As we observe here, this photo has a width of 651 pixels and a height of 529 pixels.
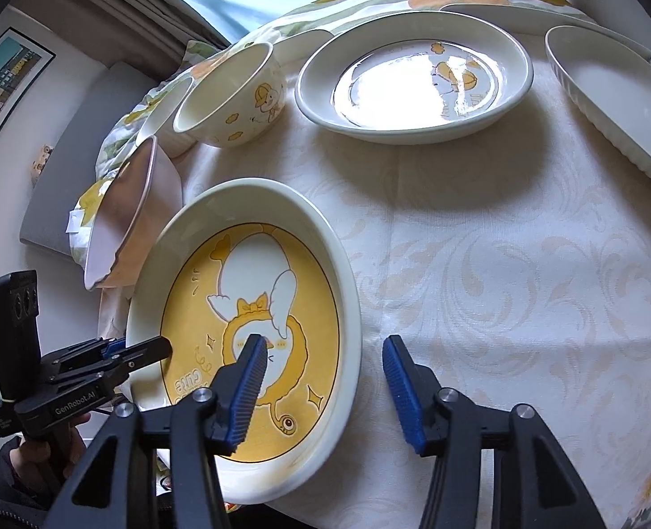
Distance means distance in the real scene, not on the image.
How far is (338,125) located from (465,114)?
0.086 metres

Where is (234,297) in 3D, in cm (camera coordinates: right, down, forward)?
(-5.9, 2.2, 17.2)

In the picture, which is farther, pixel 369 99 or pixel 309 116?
pixel 369 99

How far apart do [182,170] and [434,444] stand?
0.337 m

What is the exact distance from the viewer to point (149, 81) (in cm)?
103.9

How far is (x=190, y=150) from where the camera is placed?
286 millimetres

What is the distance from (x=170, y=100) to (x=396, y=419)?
0.427 metres

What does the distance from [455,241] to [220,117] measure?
182 mm

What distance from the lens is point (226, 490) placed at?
10.1cm

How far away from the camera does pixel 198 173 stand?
0.254 meters

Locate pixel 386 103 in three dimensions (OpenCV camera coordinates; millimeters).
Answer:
(45, -118, 172)

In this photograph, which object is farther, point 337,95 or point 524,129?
point 337,95

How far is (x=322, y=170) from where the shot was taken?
0.582ft

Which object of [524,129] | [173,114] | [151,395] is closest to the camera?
[524,129]

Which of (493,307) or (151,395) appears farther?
(151,395)

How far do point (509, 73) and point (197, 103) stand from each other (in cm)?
28.1

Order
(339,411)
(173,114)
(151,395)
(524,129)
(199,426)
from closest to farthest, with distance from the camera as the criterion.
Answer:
(199,426) → (339,411) → (524,129) → (151,395) → (173,114)

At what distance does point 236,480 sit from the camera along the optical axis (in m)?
0.112

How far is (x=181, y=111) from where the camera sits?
21.0 centimetres

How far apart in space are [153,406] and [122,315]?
0.143 metres

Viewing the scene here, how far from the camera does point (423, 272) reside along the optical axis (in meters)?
0.129

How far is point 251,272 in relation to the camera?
172 mm

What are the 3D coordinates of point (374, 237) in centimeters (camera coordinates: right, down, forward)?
(2.7, -1.4, 14.6)
